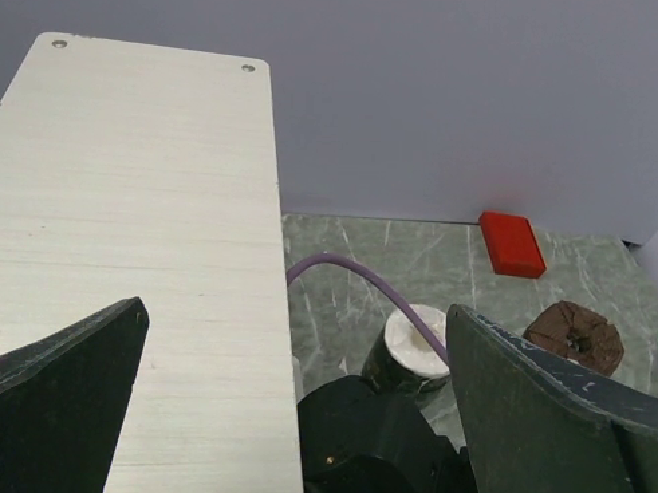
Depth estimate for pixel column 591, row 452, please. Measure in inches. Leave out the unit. 2.8
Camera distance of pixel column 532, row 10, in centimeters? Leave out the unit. 68.2
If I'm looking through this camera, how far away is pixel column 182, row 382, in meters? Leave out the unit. 0.254
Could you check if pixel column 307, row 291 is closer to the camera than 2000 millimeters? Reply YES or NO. YES
